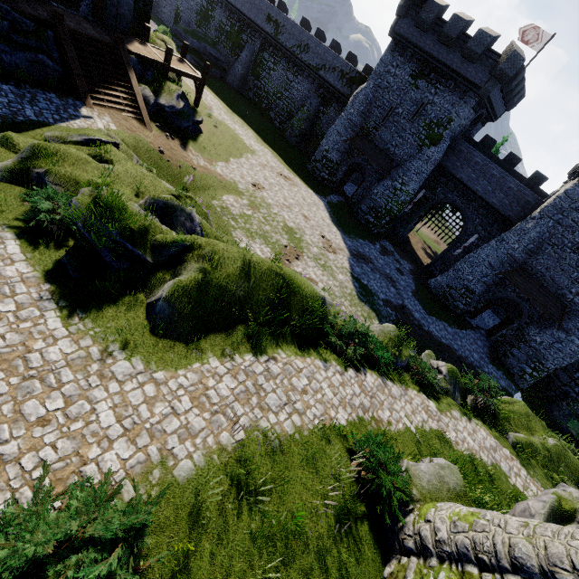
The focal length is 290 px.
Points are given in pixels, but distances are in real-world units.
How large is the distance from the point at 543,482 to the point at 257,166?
2810cm

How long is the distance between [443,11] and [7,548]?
1456 inches

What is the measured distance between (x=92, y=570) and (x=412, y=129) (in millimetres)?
33379

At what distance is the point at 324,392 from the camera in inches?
370

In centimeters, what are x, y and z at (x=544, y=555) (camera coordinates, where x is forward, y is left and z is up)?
(514, -452, -473)

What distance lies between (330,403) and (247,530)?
4195 mm

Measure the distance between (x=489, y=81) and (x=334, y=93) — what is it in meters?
16.9

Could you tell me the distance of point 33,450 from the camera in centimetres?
525

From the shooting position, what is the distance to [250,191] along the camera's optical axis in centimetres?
2238

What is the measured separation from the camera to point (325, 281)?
63.1 feet

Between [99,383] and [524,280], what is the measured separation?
30.3 metres

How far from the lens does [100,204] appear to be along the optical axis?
27.5 feet

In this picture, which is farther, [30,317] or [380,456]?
[380,456]

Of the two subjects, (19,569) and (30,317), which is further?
(30,317)

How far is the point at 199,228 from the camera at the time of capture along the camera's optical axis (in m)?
12.3

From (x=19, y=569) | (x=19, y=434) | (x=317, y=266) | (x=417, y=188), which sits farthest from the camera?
(x=417, y=188)

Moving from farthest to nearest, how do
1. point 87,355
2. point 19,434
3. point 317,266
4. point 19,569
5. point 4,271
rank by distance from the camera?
1. point 317,266
2. point 4,271
3. point 87,355
4. point 19,434
5. point 19,569

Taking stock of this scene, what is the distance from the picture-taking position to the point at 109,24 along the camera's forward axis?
18219mm

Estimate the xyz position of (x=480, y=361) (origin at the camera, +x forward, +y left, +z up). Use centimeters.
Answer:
(2386, -1577, -593)

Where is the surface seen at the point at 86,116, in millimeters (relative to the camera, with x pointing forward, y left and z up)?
(14516, 10184, 8687)

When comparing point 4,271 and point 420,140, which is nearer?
point 4,271

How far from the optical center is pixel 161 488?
5684 mm

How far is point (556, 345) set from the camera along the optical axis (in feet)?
78.3
